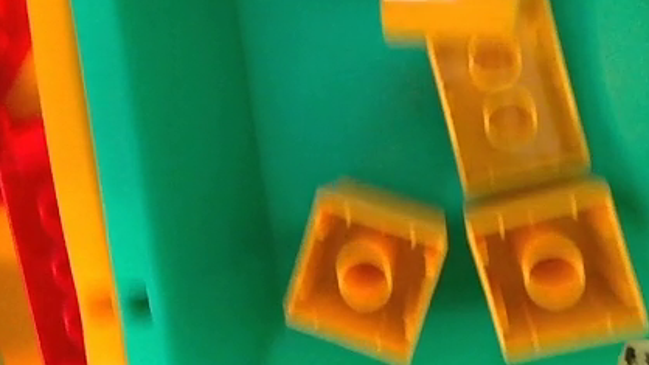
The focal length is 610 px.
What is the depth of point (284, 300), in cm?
18.7
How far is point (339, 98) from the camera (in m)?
0.189
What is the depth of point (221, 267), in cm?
15.0
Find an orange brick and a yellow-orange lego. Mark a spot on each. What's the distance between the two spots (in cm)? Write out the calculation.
Orange brick: pixel (505, 93), depth ≈ 15.7 cm
Yellow-orange lego: pixel (371, 257), depth ≈ 14.7 cm
Difference across the image ≈ 5.4 cm
Depth difference = 15.7 - 14.7 = 1.0 cm
Straight-line distance = sqrt(difference across the image^2 + depth difference^2) = sqrt(5.4^2 + 1.0^2) = 5.5 cm
